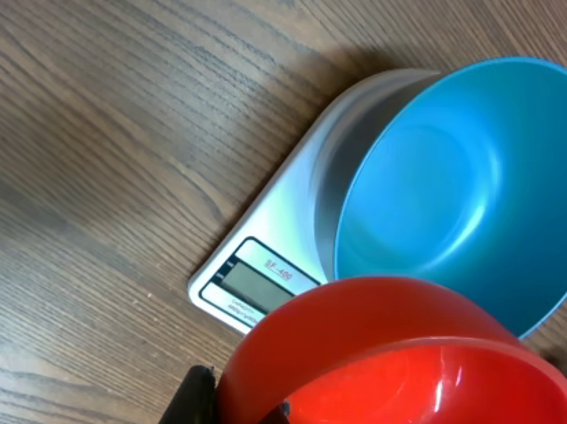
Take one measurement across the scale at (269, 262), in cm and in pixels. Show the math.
Actual span ≈ 20.9 cm
Edge pixels: (226, 323), (425, 70)
Apparent span = √((425 - 226)² + (323 - 70)²) = 322 px
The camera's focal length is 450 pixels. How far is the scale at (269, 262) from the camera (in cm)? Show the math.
Depth = focal length · actual span / apparent span = 450 · 20.9 / 322 = 29.2 cm
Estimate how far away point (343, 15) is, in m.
0.277
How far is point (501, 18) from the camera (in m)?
0.305
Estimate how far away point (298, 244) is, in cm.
29.5
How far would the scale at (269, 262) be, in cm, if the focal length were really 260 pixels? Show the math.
Depth = focal length · actual span / apparent span = 260 · 20.9 / 322 = 16.9 cm
